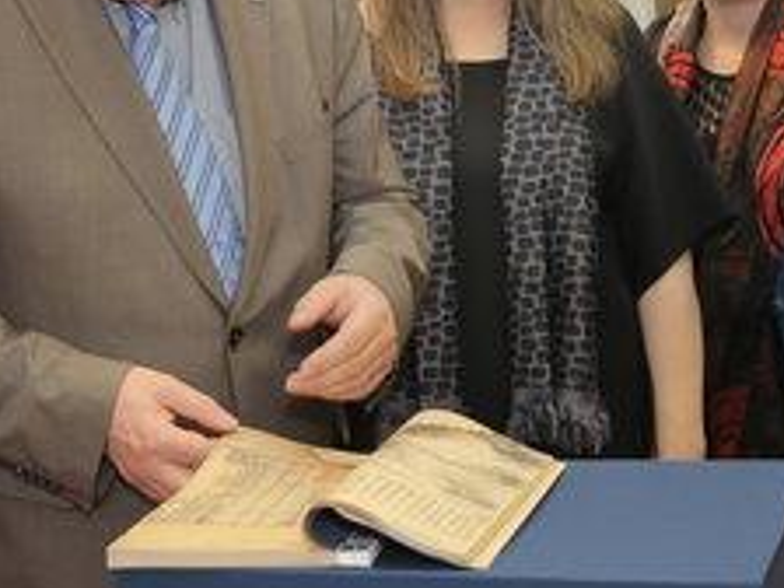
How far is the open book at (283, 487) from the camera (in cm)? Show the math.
Endpoints: (108, 562), (561, 464)
Real span ≈ 32.4 cm
Apparent span = √((561 - 108)² + (562 - 464)²) = 463 px
Focal length ≈ 1820 px
Depth = focal length × real span / apparent span = 1820 × 32.4 / 463 = 127.4 cm
